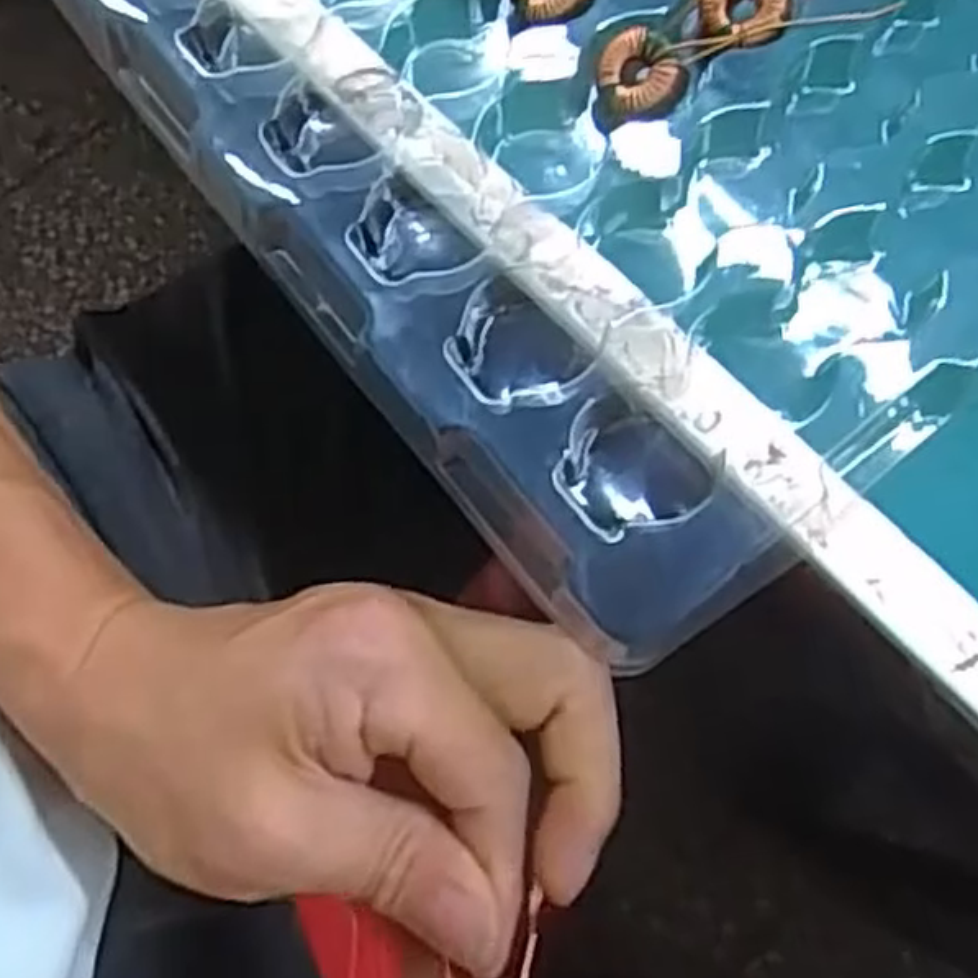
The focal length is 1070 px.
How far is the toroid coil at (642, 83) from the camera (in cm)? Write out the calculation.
Endpoints: (642, 24), (642, 121)
Actual size ~ 2.4 cm
Size in pixels = 121 - 24 = 97 px
Distance = focal length * actual size / size in pixels = 1070 * 2.4 / 97 = 26.5 cm
